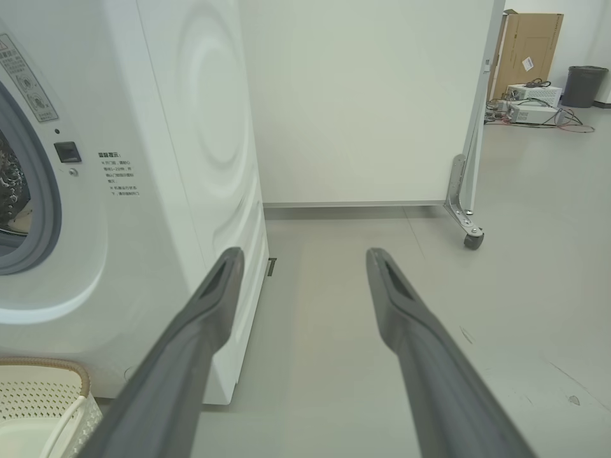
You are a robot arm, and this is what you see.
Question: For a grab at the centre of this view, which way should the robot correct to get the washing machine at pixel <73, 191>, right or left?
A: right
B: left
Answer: B: left

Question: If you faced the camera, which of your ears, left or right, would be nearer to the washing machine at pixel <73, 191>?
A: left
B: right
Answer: B: right

